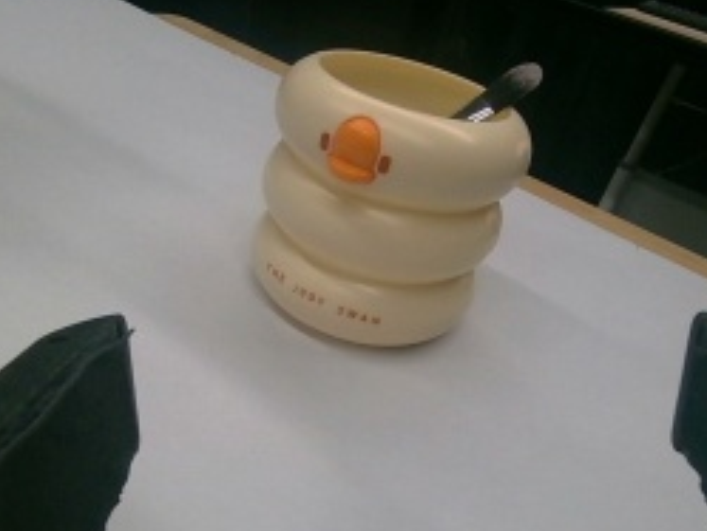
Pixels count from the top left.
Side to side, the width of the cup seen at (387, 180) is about 94 mm.
